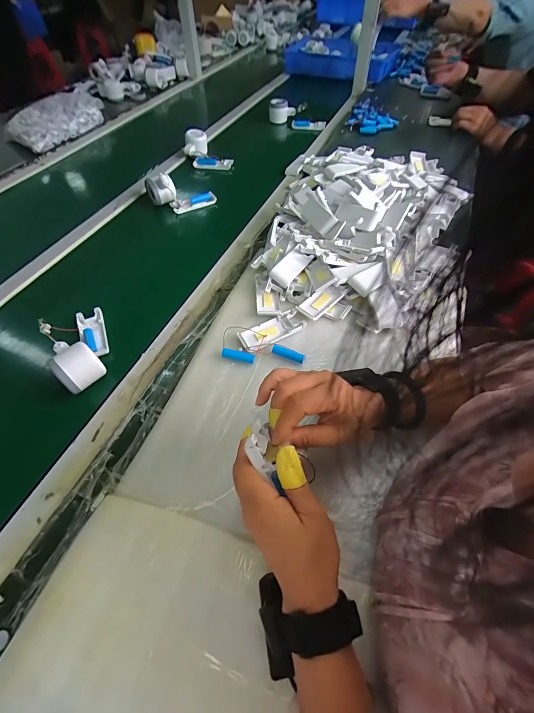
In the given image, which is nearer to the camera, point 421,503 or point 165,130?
point 421,503

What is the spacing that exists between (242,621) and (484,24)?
224.6 cm

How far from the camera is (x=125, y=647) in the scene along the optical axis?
29.1cm

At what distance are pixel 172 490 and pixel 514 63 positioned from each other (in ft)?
8.029

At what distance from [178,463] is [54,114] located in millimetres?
1137

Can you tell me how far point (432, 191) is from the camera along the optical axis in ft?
2.411

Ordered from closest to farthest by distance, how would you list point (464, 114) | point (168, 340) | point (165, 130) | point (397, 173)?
point (168, 340)
point (397, 173)
point (464, 114)
point (165, 130)

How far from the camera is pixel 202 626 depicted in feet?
0.986

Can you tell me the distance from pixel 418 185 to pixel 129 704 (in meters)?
0.947

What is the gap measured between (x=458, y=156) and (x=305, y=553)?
1.342 m

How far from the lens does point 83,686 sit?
276mm

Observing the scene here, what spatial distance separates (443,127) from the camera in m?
1.041

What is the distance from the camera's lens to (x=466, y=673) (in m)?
0.191

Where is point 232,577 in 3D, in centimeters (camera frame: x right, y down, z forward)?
(-3.5, 22.1, 32.3)

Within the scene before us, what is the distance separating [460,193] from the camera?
2.473 feet

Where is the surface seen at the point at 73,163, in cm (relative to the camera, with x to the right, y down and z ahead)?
(-57.1, -56.7, 95.1)

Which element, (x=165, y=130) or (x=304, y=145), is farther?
(x=165, y=130)

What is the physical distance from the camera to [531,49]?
1535 mm

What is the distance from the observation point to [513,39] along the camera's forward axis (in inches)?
57.33

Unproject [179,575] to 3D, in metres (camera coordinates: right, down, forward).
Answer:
(-0.088, 0.220, 0.325)

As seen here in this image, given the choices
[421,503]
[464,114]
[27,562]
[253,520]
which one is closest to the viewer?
[253,520]

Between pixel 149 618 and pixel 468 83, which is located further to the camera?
pixel 468 83

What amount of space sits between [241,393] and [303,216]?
1.274 ft
